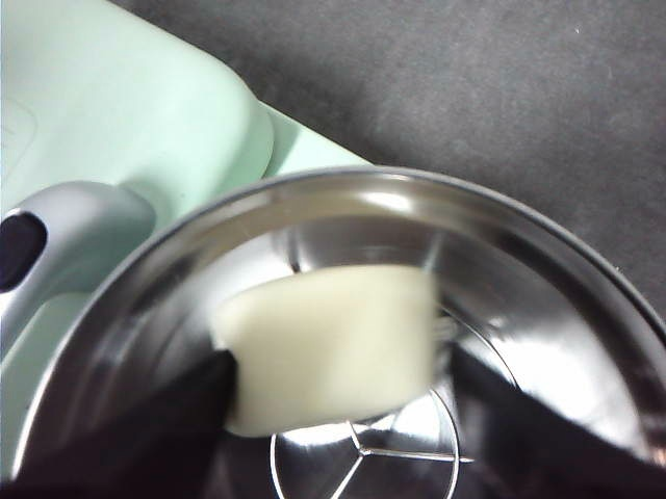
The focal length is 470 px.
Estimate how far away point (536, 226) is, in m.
0.098
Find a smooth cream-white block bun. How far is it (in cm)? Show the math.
Location: (328, 344)
Endpoints: (322, 269), (347, 420)
Apparent span = √((347 − 322)² + (420 − 269)²) = 153 px
Real span ≈ 4.2 cm
Depth = focal length × real span ÷ apparent span = 470 × 4.2 ÷ 153 = 12.9 cm
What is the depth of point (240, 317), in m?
0.124
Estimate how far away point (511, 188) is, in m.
0.243
